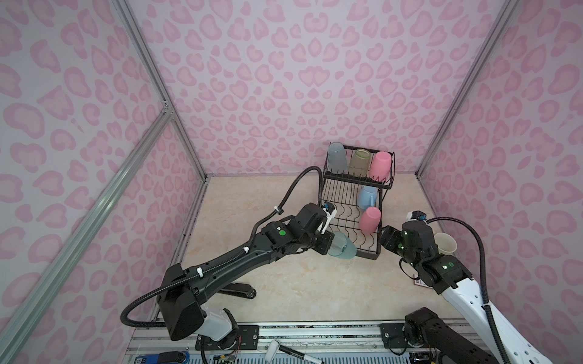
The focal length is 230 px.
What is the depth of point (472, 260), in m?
0.91
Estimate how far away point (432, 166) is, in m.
1.17
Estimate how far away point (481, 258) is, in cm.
54.4
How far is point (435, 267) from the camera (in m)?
0.51
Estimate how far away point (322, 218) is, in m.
0.57
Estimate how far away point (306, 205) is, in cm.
56.9
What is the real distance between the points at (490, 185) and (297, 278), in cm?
79.3
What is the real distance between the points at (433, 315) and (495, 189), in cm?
50.5
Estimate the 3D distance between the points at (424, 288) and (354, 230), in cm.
32.7
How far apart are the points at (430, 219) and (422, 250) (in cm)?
14.5
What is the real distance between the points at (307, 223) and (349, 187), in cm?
63.5
